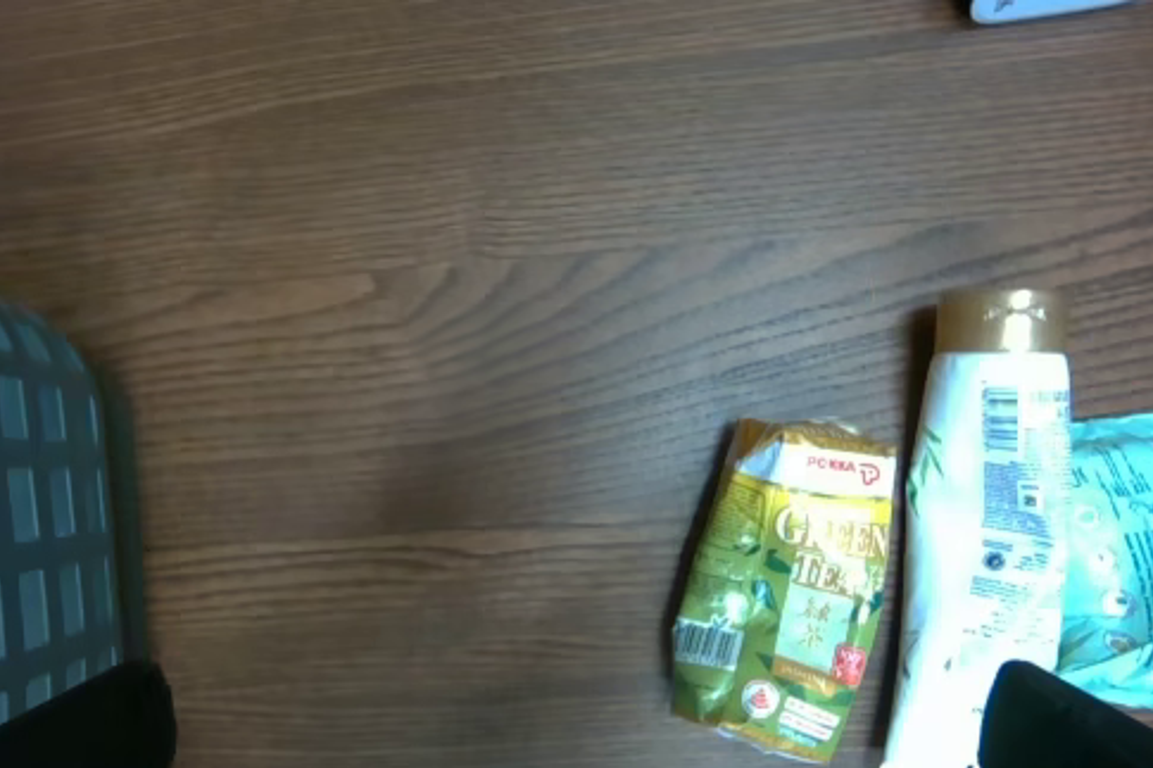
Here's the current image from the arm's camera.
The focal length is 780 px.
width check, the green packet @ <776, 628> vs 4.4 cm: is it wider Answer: yes
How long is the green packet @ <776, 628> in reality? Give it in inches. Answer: 5.0
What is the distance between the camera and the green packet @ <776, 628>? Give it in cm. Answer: 31.5
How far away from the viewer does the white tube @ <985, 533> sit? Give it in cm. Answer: 31.0
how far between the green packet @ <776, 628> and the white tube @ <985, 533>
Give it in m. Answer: 0.093
